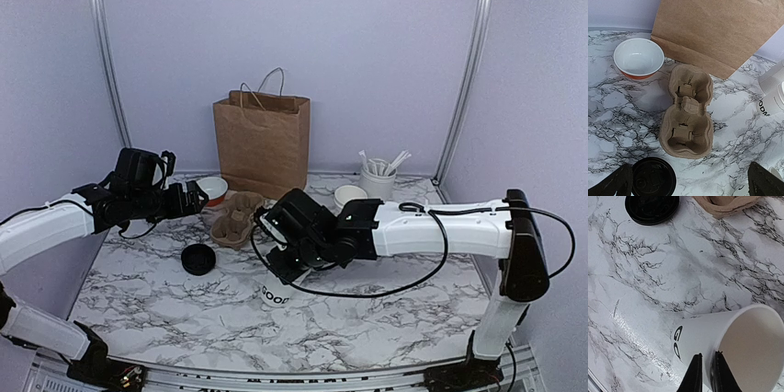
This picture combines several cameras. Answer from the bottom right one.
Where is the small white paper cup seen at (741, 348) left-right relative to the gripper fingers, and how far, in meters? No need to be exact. 0.04 m right
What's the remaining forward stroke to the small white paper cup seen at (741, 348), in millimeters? Approx. 49 mm
